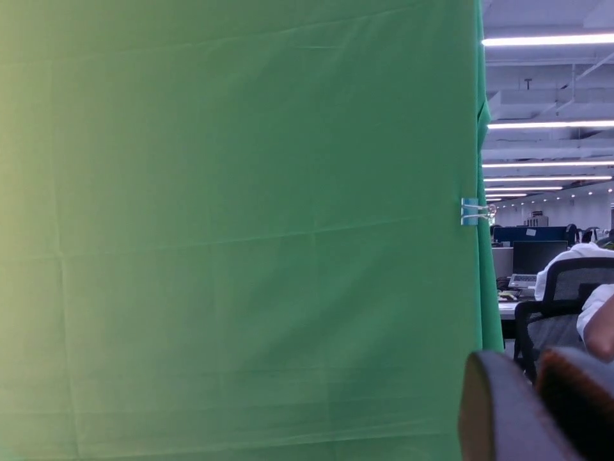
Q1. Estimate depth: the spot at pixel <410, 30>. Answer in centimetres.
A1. Approximately 66.5 cm.

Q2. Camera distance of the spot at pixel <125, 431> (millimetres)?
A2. About 732 mm from the camera.

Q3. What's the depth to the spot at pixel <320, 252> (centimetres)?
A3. Somewhere near 69.3 cm.

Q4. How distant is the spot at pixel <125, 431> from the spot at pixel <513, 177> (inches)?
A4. It's about 248.1 in.

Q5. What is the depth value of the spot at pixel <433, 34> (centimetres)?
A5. 66.2 cm, roughly.

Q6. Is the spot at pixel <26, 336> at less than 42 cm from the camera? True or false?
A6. false

